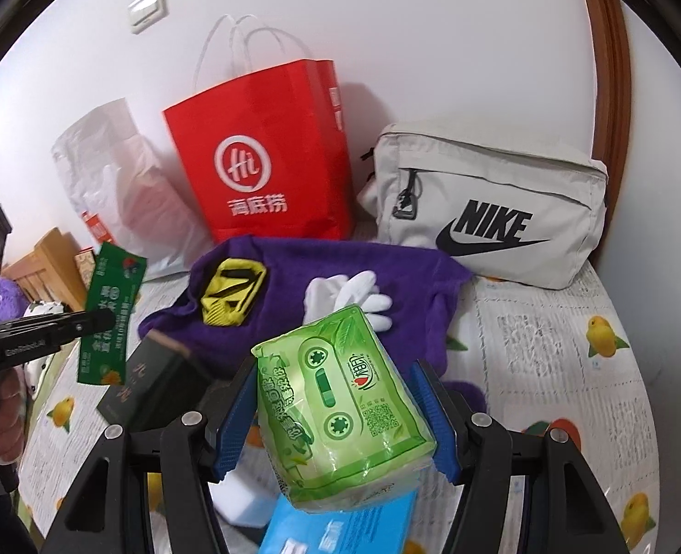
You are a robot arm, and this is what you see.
**depth from camera for the purple cloth near (405,272)
(A) 53.0 cm
(B) 81.6 cm
(C) 22.3 cm
(D) 34.4 cm**
(D)

**Pick the nearer of point (419,248) and the green tissue pack near (340,406).
(A) the green tissue pack near (340,406)
(B) point (419,248)**
(A)

**Given point (398,279) and point (215,257), return the one farther from the camera.
(A) point (215,257)
(B) point (398,279)**
(A)

**Straight-line distance, the green tissue pack near (340,406) to the purple cloth near (405,272)?
(A) 9.3 cm
(B) 27.3 cm
(C) 19.0 cm
(D) 13.3 cm**
(B)

**Estimate the real-world distance between point (419,248) and point (215,257).
(A) 9.6 cm
(B) 29.7 cm
(C) 16.9 cm**
(B)

**depth from camera for point (282,79)
(A) 26.1 cm
(B) 48.3 cm**
(A)

**How far from point (444,437) is point (398,279)?
(A) 27.9 cm
(B) 58.7 cm
(C) 40.5 cm
(D) 85.3 cm**
(A)

**Say which is nearer to the lens: point (287,86) or point (444,437).
(A) point (287,86)
(B) point (444,437)**
(B)

